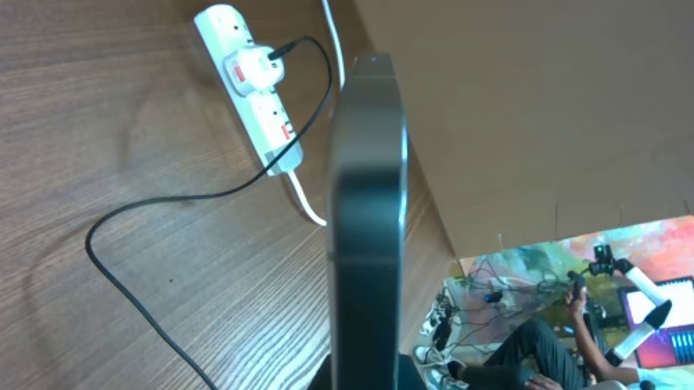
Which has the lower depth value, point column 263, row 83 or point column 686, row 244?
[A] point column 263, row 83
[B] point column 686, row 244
A

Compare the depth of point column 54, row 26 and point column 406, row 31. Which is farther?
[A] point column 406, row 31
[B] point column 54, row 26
A

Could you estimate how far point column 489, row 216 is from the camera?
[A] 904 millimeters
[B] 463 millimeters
A

